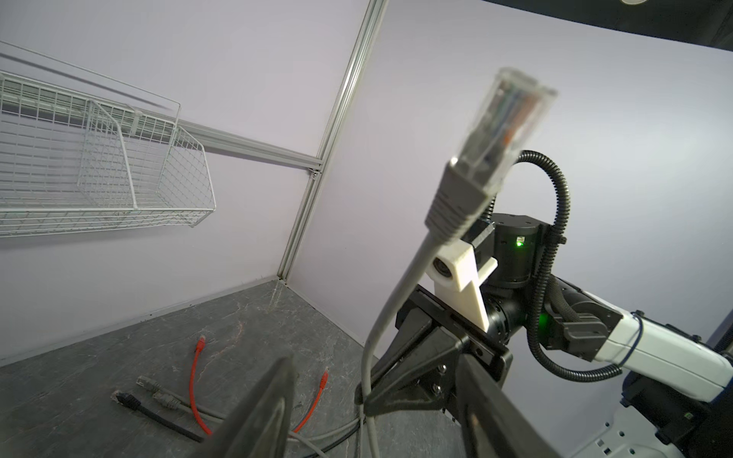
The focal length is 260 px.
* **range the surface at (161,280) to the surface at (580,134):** 1.000 m
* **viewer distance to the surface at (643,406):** 0.351 m
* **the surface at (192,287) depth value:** 0.648 m
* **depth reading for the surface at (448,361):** 0.190 m
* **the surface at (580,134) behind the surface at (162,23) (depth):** 0.201 m
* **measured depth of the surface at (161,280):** 0.571 m
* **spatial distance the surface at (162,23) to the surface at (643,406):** 0.870 m
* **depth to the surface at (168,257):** 0.567 m
